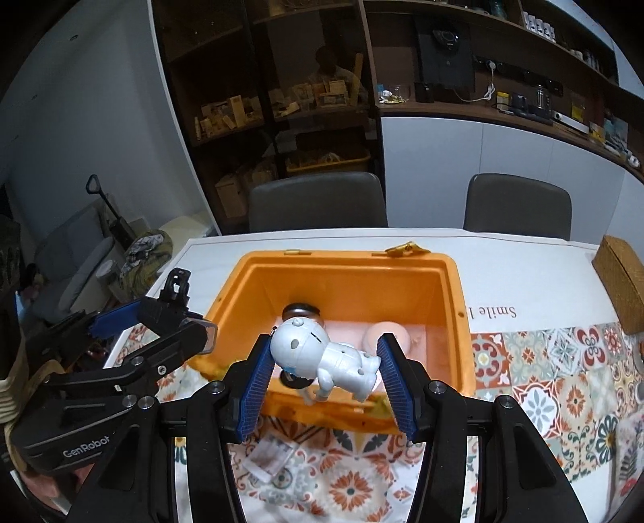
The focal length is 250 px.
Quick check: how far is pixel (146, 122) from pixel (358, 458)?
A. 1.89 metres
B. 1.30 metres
A
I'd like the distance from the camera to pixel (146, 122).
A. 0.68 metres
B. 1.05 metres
B
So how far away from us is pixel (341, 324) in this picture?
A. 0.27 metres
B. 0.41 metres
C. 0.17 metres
B
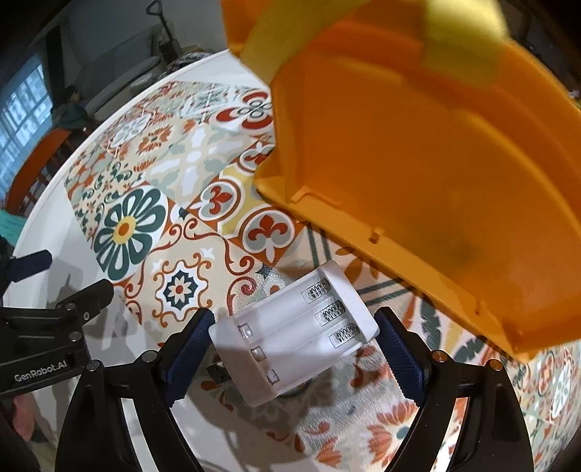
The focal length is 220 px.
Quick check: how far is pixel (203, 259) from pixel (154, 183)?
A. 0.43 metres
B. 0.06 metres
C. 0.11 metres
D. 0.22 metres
C
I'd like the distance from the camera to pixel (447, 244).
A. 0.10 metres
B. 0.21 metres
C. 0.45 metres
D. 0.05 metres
A
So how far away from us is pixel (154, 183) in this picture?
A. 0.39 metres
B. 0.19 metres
B
